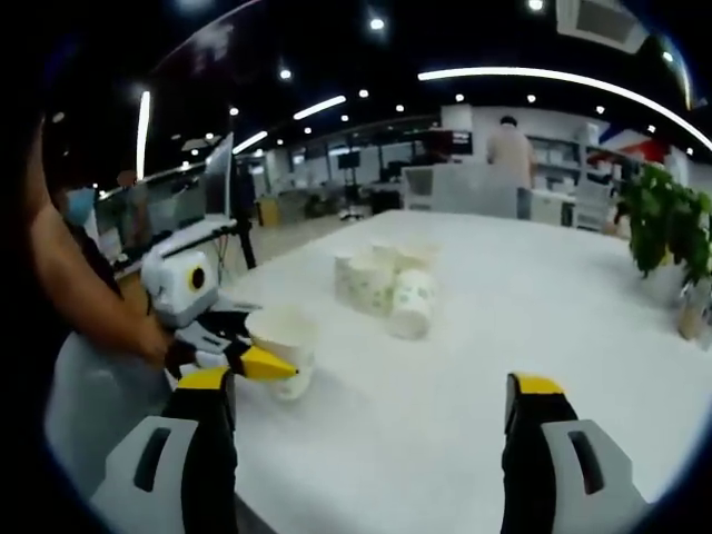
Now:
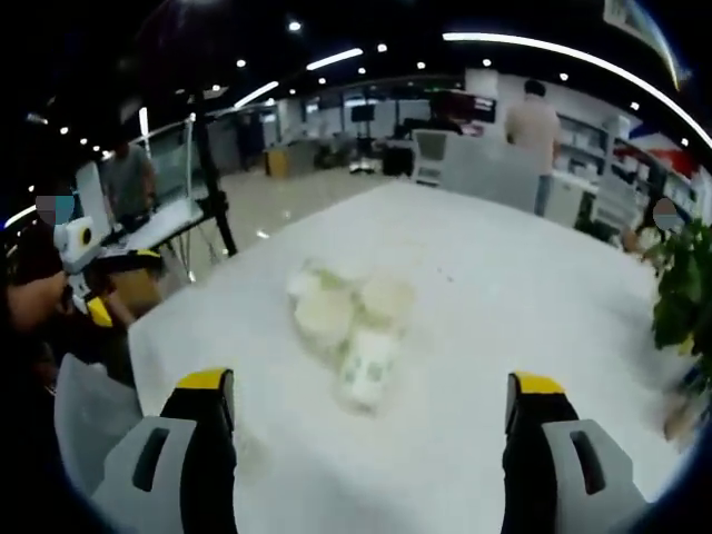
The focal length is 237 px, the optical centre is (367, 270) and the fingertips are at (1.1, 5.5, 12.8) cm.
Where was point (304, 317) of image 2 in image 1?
[355, 263]
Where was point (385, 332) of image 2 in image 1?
[424, 271]
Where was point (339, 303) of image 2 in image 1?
[382, 255]
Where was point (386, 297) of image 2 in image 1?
[418, 251]
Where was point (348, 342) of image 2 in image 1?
[392, 288]
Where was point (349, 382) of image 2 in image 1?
[404, 301]
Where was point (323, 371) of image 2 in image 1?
[372, 318]
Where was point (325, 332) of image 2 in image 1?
[375, 271]
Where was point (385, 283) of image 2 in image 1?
[413, 246]
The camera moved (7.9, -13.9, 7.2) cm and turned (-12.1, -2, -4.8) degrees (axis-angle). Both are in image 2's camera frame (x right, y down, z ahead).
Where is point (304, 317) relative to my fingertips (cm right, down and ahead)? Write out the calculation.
Match in image 1: (355, 263)
Lens distortion: small
Without the rotation = (355, 263) rotated by (12.1, 2, 4.8) degrees = (366, 211)
Parallax in y = 211 - 317 = -106 px
Pixels from centre = 211 - 270 = -59 px
Depth = (focal length * move down - pixels from centre * move ahead) / parallax = (237 * (-13.9) - (-59) * 7.2) / (-106) = (-3294.3 - (-424.8)) / (-106) = -2869.5 / (-106) = 27.1 cm
Right of the camera ≈ -7.5 cm
Down from the camera ≈ 5.6 cm
From the fingertips = (right, down, depth) - fingertips = (-7.5, 5.6, 27.1) - (1.1, 5.5, 12.8) = (-8.6, 0.1, 14.3) cm
Between the fingers? no
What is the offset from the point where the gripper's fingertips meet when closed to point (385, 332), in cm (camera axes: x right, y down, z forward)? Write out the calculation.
Match in image 1: (424, 271)
Lens distortion: small
Without the rotation = (424, 271) rotated by (12.1, 2, 4.8) degrees = (436, 225)
Parallax in y = 225 - 332 = -107 px
Pixels from centre = 225 - 270 = -45 px
Depth = (focal length * move down - pixels from centre * move ahead) / parallax = (237 * (-13.9) - (-45) * 7.2) / (-107) = (-3294.3 - (-324)) / (-107) = -2970.3 / (-107) = 27.8 cm
Right of the camera ≈ 2.2 cm
Down from the camera ≈ 7.4 cm
From the fingertips = (right, down, depth) - fingertips = (2.2, 7.4, 27.8) - (1.1, 5.5, 12.8) = (1.1, 1.9, 15.0) cm
Between the fingers? no
